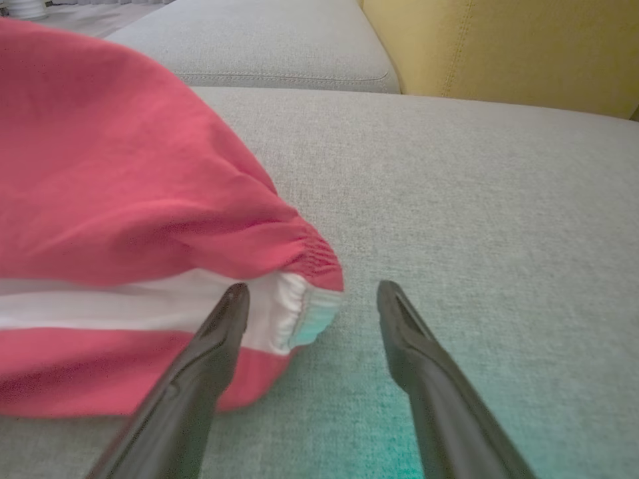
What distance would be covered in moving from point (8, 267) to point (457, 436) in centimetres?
13.4

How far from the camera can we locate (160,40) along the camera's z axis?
0.538 m

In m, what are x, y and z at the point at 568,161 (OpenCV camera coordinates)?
(0.174, -0.055, 0.236)

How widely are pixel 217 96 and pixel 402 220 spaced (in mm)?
218

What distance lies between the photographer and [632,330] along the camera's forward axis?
13.1cm

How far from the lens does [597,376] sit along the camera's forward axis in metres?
0.116

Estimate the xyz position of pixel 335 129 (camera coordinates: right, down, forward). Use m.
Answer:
(0.011, -0.079, 0.243)

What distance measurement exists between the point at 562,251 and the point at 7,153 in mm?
227

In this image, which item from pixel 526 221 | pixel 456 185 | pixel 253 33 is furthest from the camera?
pixel 253 33

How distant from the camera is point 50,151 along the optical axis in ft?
0.323

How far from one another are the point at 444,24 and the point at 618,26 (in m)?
0.200

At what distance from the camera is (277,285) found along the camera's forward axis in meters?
0.099

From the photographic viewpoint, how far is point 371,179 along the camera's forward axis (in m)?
0.194

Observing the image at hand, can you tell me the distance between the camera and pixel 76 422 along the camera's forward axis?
9.5 centimetres

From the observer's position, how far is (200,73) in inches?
19.65

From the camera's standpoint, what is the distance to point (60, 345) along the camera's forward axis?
9.4cm

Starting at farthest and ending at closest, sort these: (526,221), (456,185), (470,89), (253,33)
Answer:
(253,33) > (470,89) > (456,185) > (526,221)

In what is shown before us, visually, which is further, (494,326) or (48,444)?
(494,326)

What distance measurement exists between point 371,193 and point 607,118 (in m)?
0.353

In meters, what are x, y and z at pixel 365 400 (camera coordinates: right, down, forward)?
(0.015, 0.054, 0.105)

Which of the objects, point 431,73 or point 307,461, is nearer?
point 307,461

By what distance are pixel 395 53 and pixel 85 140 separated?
666 mm

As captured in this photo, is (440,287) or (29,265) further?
(440,287)
